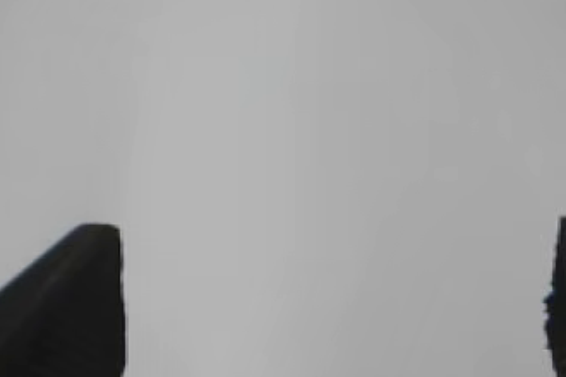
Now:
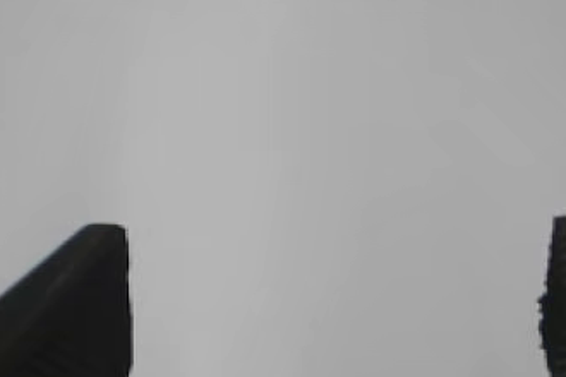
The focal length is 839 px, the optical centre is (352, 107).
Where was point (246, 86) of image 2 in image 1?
[256, 86]
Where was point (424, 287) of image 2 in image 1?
[434, 287]
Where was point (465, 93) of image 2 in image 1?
[476, 93]
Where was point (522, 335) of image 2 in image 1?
[533, 335]
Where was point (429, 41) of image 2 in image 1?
[440, 41]
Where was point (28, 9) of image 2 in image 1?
[41, 10]
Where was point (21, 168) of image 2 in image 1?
[33, 168]
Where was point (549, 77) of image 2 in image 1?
[561, 77]
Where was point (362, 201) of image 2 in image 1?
[373, 201]
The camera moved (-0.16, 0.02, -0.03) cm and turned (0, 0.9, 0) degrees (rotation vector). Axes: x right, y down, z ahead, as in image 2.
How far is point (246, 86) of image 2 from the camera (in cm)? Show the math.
In image 1: (256, 86)
Lens distortion: small
Without the rotation = (256, 86) rotated by (0, -0.9, 0) degrees = (243, 86)
Parallax in x = 243 − 246 = -3 px, too small to triangulate
Depth ≈ 44.1 cm
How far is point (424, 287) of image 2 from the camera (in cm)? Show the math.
In image 1: (434, 287)
Lens distortion: small
Without the rotation = (434, 287) rotated by (0, -0.9, 0) degrees = (421, 287)
Parallax in x = 421 − 424 = -3 px, too small to triangulate
Depth ≈ 38.2 cm
